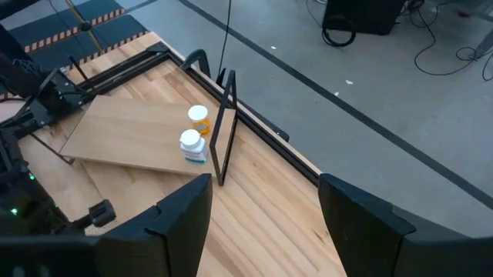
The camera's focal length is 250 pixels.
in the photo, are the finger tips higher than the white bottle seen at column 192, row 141 no
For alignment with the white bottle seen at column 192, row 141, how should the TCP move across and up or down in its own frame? left: 11.6 centimeters, down: 12.9 centimeters
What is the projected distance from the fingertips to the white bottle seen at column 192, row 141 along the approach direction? about 38.1 centimeters
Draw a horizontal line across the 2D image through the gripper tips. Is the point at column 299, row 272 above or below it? below
